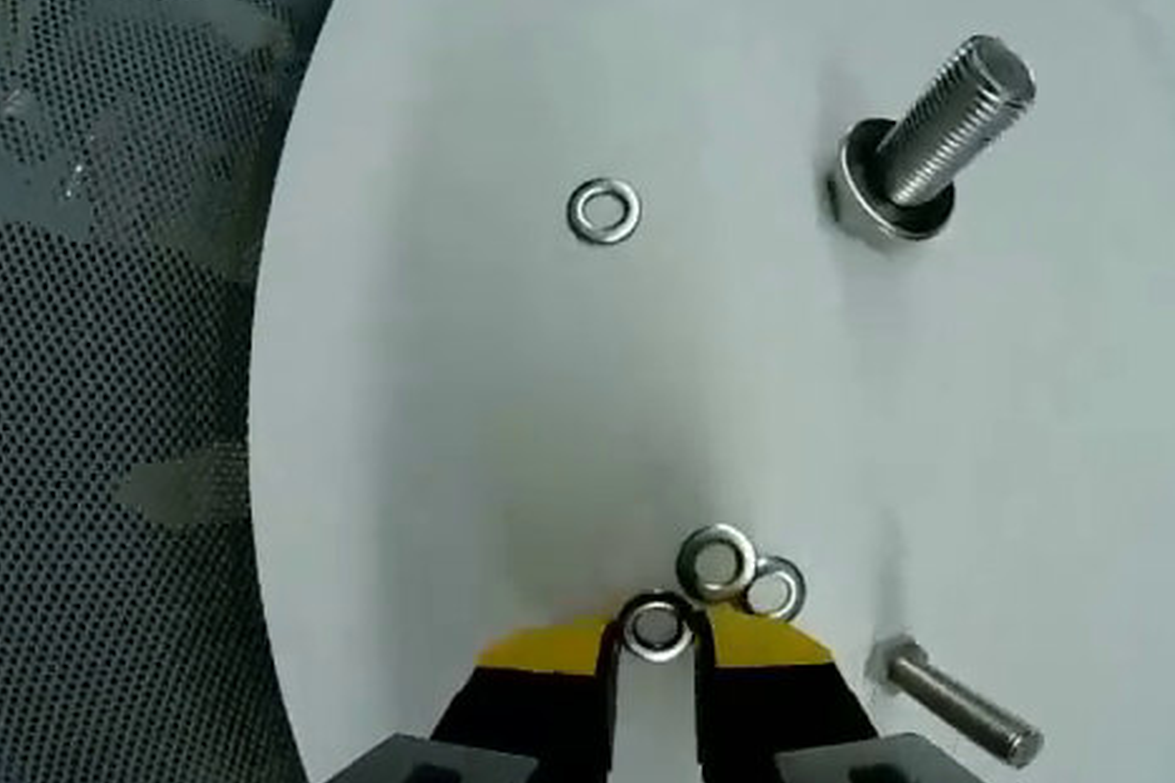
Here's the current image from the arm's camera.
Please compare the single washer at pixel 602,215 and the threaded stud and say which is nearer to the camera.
the threaded stud

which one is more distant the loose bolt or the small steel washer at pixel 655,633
the small steel washer

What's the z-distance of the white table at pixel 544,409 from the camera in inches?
5 in

